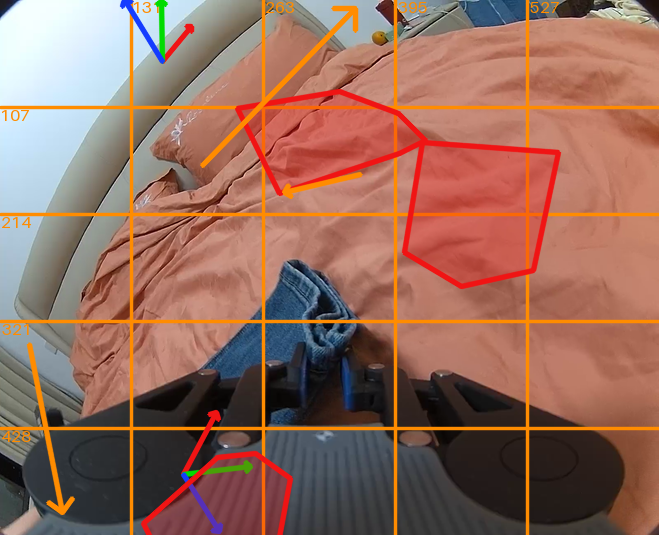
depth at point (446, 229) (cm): 19
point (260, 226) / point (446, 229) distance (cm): 29
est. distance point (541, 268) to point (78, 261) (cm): 148
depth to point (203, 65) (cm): 87
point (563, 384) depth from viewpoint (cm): 10
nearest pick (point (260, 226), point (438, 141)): point (438, 141)
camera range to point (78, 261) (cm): 100
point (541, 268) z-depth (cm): 13
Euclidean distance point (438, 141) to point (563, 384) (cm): 22
